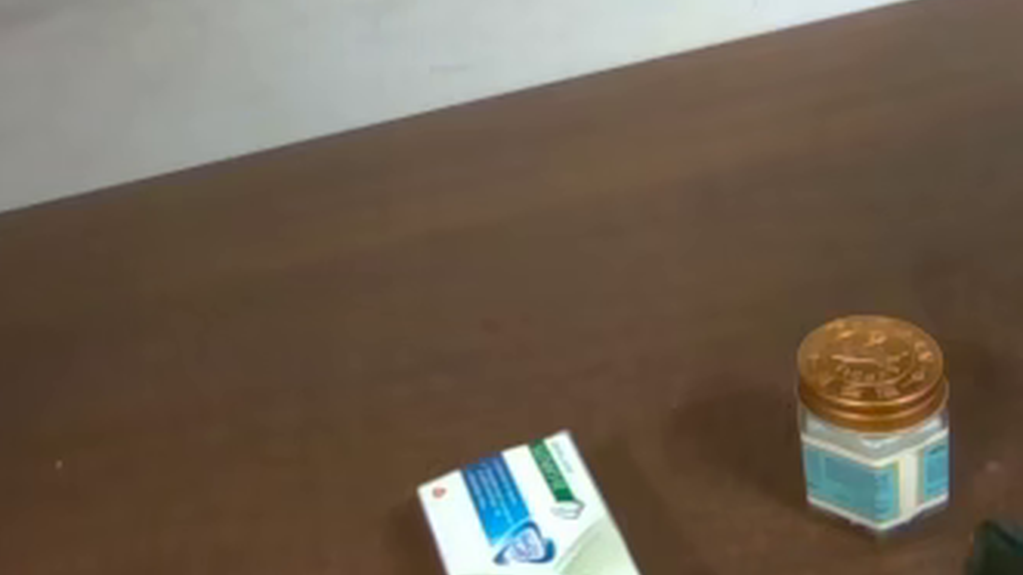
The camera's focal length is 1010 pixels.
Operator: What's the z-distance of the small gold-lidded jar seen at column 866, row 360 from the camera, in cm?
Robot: 27.7 cm
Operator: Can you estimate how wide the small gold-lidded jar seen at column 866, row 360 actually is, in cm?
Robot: 3.9 cm
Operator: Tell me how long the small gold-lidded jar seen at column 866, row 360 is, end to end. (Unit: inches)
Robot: 2.4 in
